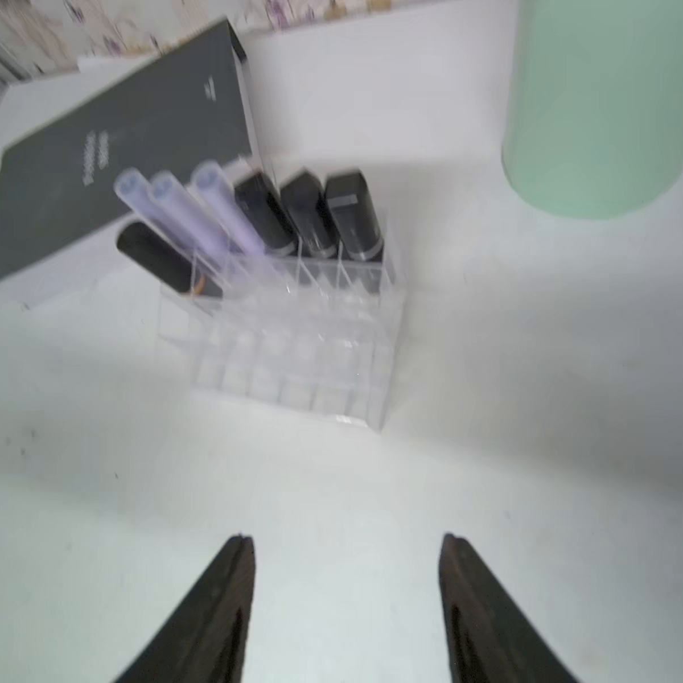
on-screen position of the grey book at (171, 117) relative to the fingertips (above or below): Above
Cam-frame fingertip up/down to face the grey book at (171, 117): Up
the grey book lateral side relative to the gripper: Left
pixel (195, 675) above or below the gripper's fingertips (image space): Below
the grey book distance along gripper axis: 0.30 metres
